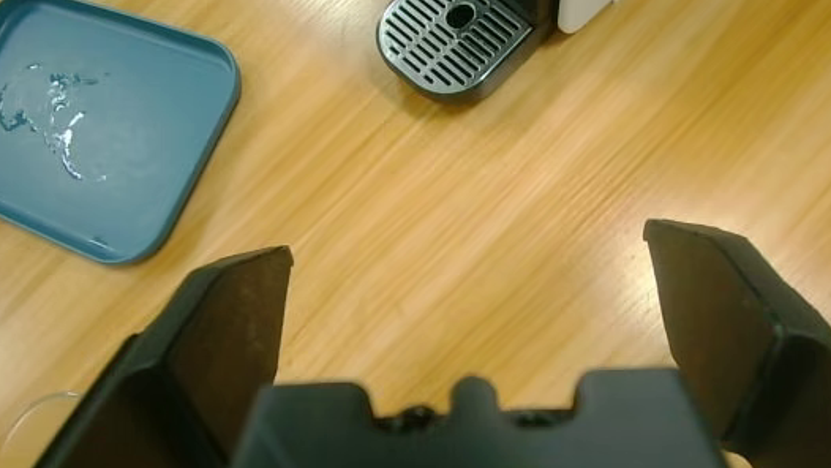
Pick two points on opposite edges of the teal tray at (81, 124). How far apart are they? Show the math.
Real size: about 17.0 cm
Edges: (29, 230), (127, 16)
Size in the image = sqrt((127 - 29)^2 + (230 - 16)^2) = 235 px
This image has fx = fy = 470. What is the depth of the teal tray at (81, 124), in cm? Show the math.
Depth = focal length * real size / size in the image = 470 * 17.0 / 235 = 34.0 cm
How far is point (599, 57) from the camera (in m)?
0.31
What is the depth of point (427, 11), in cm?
29.6
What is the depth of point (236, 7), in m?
0.34
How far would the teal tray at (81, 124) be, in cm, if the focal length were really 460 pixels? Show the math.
Depth = focal length * real size / size in the image = 460 * 17.0 / 235 = 33.3 cm
